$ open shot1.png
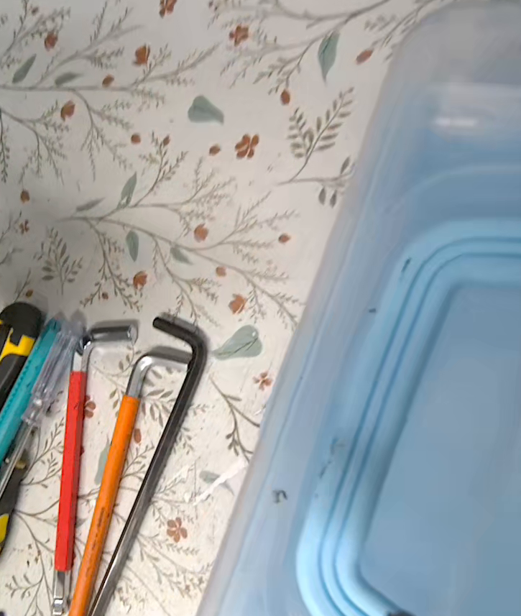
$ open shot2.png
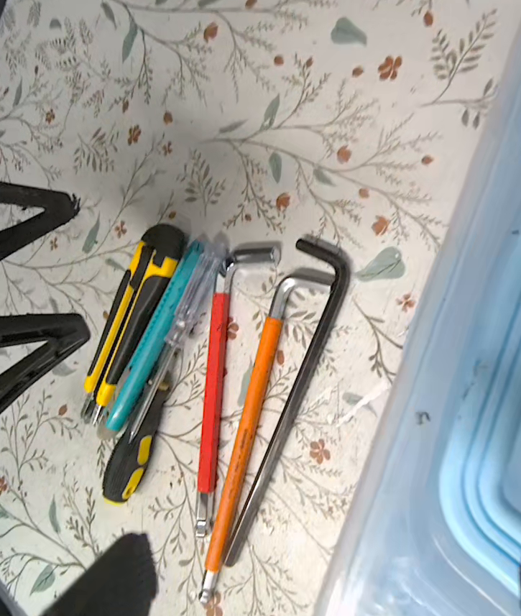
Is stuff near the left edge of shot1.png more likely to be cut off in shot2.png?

No.

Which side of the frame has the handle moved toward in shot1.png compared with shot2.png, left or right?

Left.

